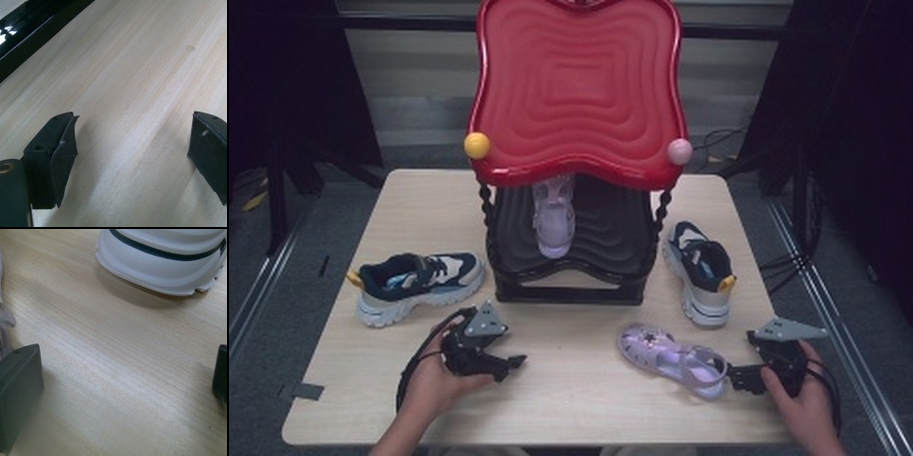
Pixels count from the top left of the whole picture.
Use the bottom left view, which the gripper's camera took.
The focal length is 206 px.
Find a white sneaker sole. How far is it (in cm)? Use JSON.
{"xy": [164, 261], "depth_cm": 10.3}
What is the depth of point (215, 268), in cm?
11.9
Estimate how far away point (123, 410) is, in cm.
9.5
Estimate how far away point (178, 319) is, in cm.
11.8
